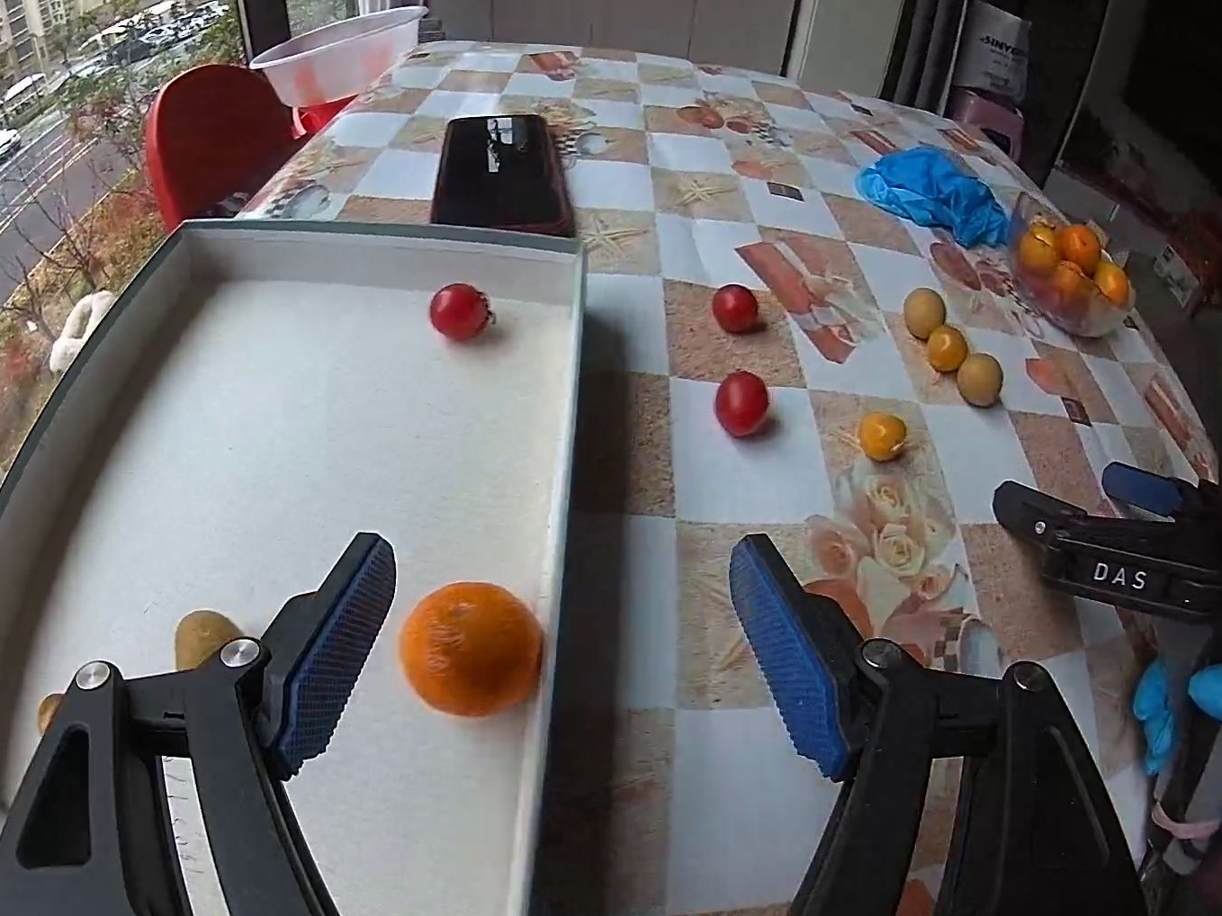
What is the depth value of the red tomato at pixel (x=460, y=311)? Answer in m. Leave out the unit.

0.225

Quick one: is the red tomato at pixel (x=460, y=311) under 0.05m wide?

Yep

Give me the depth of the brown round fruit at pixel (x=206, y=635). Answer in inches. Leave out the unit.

4.7

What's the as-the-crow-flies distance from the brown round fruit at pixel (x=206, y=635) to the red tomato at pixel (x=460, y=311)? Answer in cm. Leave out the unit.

15.6

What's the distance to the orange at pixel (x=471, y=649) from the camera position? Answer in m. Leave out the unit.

0.122

